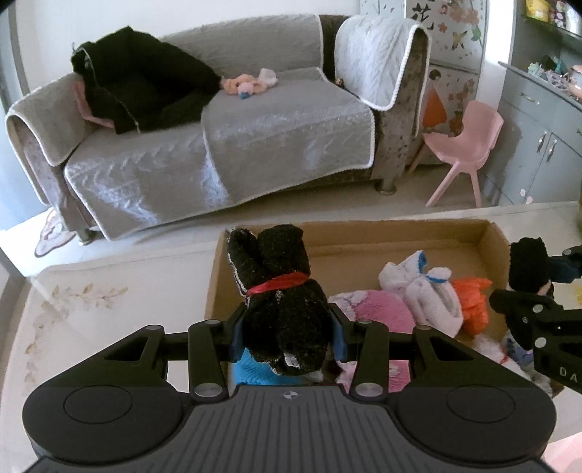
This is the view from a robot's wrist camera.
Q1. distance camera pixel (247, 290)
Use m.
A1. About 0.133 metres

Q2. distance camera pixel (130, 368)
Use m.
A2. About 0.064 metres

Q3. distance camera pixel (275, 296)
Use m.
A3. About 0.126 metres

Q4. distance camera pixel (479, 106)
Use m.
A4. About 0.874 metres

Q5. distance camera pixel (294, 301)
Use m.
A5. About 0.122 metres

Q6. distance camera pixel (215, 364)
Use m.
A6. About 0.074 metres

